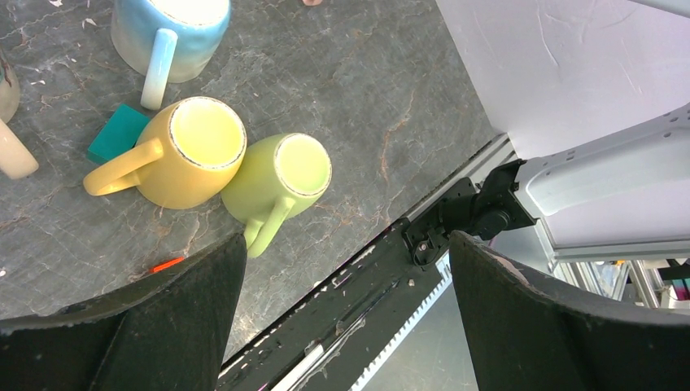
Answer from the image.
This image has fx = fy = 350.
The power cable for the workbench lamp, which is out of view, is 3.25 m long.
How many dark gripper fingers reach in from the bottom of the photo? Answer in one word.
Two

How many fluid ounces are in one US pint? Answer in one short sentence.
One US pint is 16 US fluid ounces.

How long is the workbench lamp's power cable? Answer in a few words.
3.25 m long

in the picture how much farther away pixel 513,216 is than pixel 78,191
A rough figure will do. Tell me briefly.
About 157 mm further away.

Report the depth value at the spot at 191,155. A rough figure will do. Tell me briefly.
Maybe 245 mm.

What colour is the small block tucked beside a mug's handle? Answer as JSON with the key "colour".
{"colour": "teal"}

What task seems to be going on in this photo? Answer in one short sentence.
A gripper seems to be getting ready to pick up or arrange mugs on a table.

